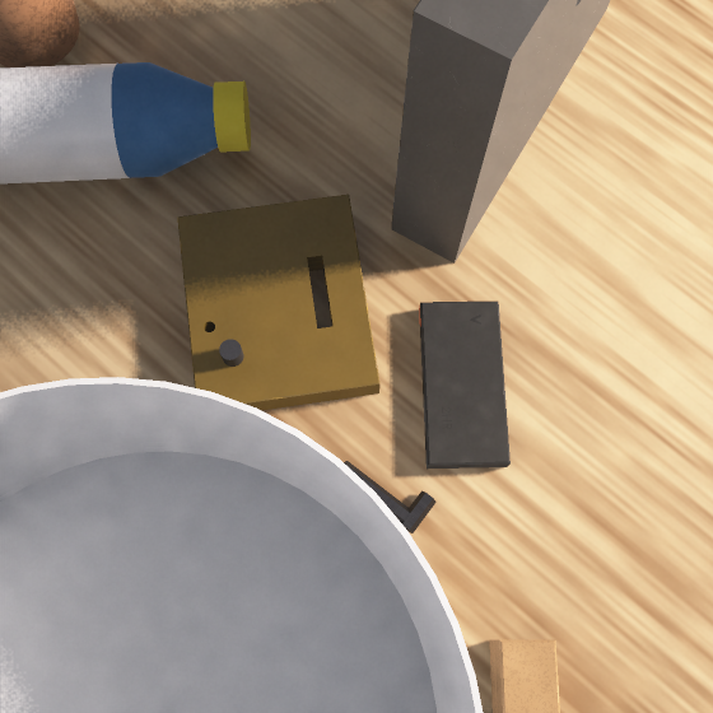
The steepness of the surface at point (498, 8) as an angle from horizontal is 0 degrees.
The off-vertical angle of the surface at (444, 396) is 90 degrees.
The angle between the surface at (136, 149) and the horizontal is 61 degrees.
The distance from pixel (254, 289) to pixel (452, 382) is 9.3 cm.
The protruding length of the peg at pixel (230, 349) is 1.0 cm.
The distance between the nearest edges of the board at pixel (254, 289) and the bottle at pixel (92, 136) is 2.1 cm.
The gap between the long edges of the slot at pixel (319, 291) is 0.7 cm.
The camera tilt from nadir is 17 degrees.
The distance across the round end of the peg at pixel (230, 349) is 0.9 cm.
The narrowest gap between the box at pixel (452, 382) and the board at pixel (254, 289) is 1.9 cm.
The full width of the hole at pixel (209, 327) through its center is 0.5 cm.
